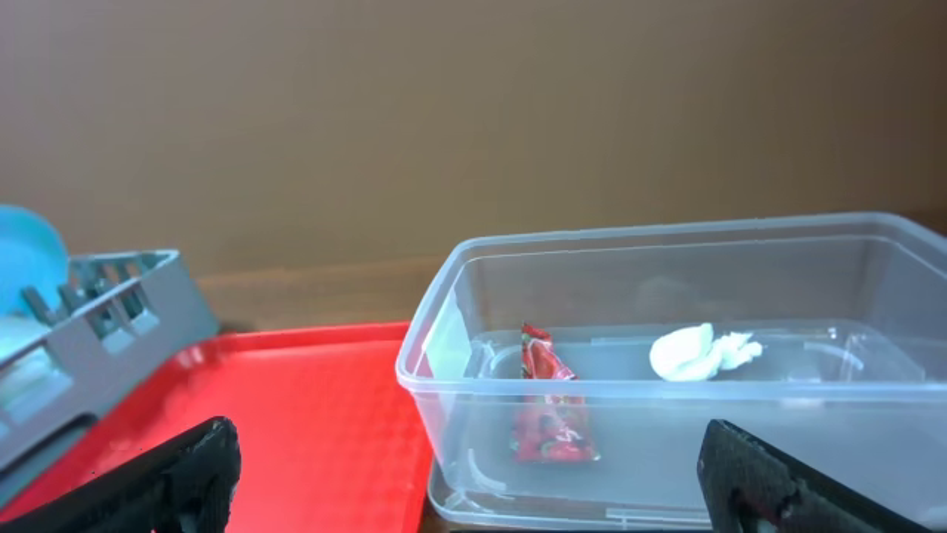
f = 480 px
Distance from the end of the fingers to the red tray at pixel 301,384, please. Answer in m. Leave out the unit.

0.377

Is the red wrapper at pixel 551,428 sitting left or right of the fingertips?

right

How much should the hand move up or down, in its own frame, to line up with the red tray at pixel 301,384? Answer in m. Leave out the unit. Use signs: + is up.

-0.206

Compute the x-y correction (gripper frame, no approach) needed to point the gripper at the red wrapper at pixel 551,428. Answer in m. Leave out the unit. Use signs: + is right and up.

(0.041, -0.107)

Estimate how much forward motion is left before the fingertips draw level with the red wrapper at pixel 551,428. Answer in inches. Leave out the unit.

4.6

